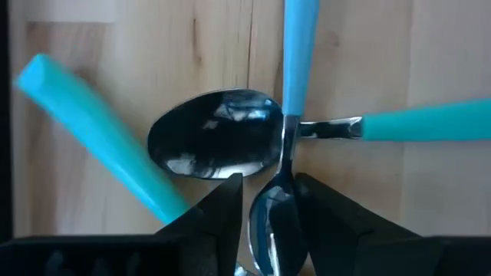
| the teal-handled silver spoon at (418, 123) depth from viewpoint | 3.6 inches |
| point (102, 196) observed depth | 4.3 inches |
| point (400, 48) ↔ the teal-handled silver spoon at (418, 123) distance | 1.2 inches |
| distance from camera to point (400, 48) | 3.9 inches |
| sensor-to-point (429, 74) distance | 3.9 inches |
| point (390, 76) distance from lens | 3.9 inches |
